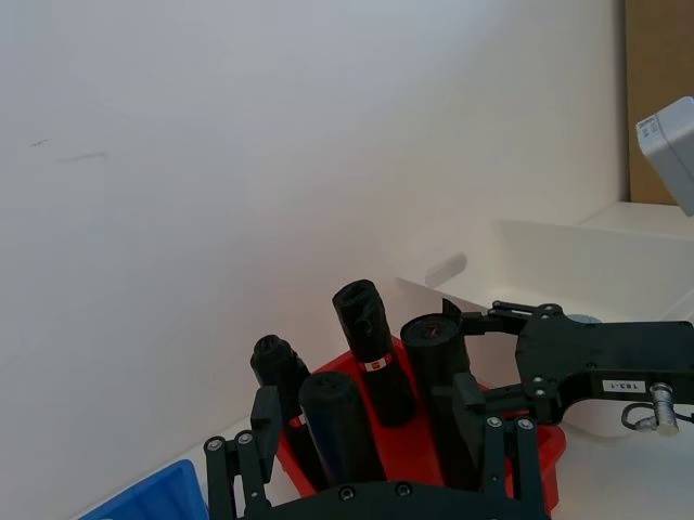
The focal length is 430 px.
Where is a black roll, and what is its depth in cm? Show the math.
Location: (342, 428)
Opposite edges: (312, 438), (368, 420)
Apparent size = sqrt((368 - 312)**2 + (438 - 420)**2) = 59 px
Real size ~ 3.9 cm
Distance = focal length * real size / apparent size = 430 * 3.9 / 59 = 28.4 cm
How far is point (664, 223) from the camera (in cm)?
72.6
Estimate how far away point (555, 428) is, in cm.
31.3
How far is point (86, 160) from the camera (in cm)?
41.0
